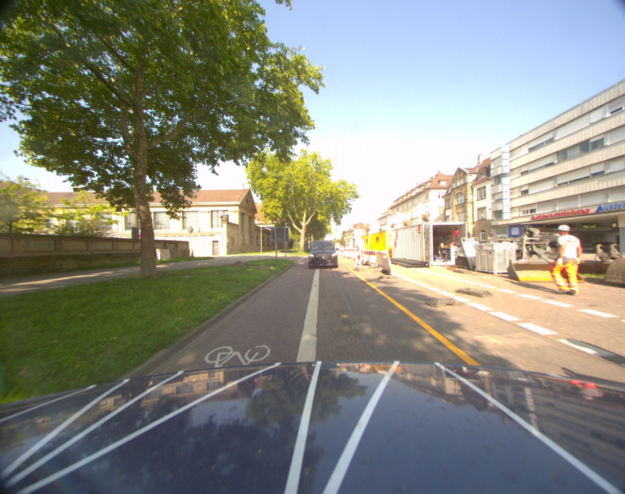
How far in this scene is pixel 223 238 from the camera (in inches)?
1241

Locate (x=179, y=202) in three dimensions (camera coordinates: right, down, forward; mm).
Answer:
(-6782, -2290, 12043)

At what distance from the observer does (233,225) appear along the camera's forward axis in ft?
110

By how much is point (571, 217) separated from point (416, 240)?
2454 cm

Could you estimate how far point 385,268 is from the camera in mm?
11791

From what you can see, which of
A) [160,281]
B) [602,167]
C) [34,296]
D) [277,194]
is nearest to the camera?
[34,296]

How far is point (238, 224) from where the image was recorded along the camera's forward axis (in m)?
35.3

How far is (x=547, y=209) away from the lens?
27531 millimetres

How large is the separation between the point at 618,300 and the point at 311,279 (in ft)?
30.9

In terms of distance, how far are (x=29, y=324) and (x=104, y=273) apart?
9.15 m

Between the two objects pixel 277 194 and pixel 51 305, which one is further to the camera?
pixel 277 194

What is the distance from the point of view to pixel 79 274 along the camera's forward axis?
11444 millimetres

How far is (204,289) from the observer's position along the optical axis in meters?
7.69

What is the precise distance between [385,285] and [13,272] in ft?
49.1

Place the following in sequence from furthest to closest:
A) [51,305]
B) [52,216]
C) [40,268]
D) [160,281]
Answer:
[52,216] → [40,268] → [160,281] → [51,305]

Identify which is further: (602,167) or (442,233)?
(602,167)

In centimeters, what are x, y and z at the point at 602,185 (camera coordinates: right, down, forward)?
(2871, -608, 2179)

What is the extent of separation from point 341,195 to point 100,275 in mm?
35054

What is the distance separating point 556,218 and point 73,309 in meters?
40.3

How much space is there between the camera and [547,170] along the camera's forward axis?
2719 cm

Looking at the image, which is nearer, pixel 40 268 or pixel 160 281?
pixel 160 281

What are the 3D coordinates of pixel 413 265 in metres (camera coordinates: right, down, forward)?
(6.05, 1.10, 13.53)

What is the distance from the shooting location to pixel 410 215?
69.9m
